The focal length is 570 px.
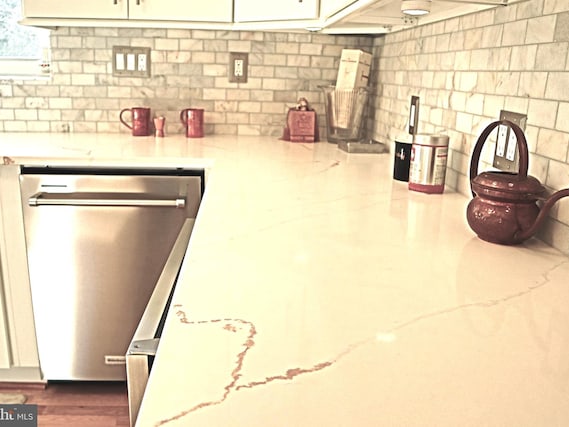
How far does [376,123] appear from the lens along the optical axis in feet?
8.54

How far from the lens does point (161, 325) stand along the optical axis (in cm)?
105

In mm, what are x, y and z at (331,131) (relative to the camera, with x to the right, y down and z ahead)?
(220, -384, 2649)

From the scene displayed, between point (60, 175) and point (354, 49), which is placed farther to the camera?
point (354, 49)

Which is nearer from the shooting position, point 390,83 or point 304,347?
point 304,347

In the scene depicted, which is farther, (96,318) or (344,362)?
(96,318)

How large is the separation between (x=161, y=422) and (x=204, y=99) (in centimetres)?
235

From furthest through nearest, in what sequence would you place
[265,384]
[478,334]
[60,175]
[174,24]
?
[174,24] → [60,175] → [478,334] → [265,384]

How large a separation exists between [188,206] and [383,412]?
5.32ft

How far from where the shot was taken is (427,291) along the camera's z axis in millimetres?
909

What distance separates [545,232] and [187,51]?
1982 millimetres

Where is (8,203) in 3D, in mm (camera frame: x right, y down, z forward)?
(-1015, -37, 2088)

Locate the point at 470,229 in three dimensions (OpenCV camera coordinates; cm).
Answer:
(42, 4, 129)

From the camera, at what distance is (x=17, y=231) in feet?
6.96

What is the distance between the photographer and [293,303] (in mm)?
848

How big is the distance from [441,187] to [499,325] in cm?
88

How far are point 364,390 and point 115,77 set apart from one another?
241 cm

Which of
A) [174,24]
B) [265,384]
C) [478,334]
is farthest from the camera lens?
[174,24]

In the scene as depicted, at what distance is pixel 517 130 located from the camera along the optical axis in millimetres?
1139

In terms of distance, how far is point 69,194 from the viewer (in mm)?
2075

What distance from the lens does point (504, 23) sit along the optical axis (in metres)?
1.39

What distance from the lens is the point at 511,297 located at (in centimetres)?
90

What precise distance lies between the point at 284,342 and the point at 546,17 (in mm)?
942
